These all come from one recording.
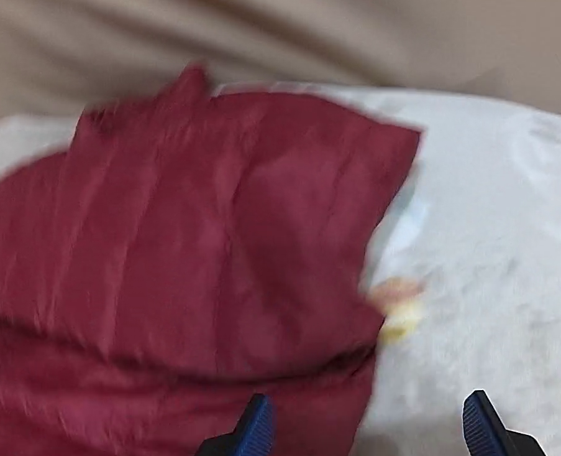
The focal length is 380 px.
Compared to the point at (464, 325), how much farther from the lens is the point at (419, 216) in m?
around 0.046 m
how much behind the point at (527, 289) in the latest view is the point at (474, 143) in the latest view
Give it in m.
around 0.074 m
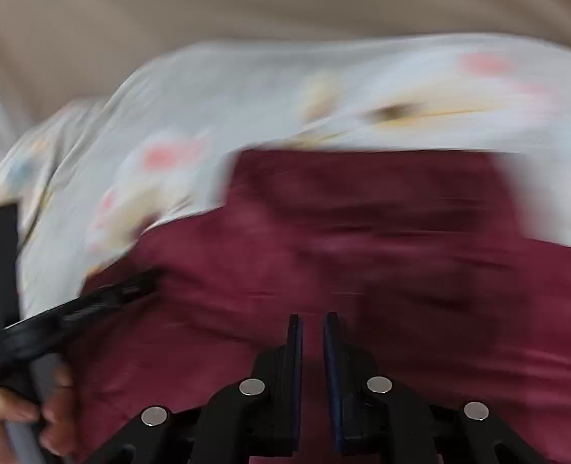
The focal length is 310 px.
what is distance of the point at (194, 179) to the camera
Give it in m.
around 0.284 m
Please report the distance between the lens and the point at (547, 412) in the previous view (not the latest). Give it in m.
around 0.092 m
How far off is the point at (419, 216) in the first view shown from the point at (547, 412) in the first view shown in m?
around 0.107 m
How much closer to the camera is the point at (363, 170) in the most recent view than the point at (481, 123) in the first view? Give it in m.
0.036 m
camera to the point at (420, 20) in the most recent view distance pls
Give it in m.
around 0.231 m
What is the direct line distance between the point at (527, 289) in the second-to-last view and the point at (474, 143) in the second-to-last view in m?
around 0.107 m
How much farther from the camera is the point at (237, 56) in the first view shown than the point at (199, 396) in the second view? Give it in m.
0.148 m
